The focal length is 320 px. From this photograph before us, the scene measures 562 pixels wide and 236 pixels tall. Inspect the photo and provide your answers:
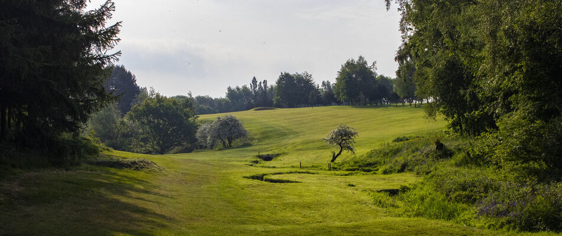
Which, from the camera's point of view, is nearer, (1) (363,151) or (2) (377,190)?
(2) (377,190)

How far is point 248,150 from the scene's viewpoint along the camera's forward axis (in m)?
61.8

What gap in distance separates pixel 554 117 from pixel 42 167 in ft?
84.1

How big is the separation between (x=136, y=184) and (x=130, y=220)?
8.46m

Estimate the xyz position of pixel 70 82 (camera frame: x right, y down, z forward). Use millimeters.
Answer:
(-12310, -2060, 19016)

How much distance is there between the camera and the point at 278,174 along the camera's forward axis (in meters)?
30.6

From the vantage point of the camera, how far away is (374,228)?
11172mm

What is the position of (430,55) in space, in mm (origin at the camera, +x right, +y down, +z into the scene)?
(14002, -5850, 30453)

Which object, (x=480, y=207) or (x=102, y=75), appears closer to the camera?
(x=480, y=207)

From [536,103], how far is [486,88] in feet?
8.24

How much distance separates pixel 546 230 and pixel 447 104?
20403mm

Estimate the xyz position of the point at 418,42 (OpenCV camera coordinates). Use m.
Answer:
(13.53, -7.42, 31.97)

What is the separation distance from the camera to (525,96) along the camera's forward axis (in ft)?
50.1

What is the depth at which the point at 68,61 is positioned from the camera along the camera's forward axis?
19.2 m

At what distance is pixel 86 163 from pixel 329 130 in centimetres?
5674

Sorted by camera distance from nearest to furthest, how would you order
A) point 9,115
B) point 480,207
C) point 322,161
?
point 480,207 < point 9,115 < point 322,161

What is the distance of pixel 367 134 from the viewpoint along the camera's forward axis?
59000mm

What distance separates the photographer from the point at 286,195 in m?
18.4

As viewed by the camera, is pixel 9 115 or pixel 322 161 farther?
pixel 322 161

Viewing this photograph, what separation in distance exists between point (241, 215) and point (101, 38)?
14698 mm

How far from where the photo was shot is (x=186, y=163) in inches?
1414

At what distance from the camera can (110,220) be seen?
10656 millimetres

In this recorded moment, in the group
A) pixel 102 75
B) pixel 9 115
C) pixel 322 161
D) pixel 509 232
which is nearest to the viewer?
pixel 509 232
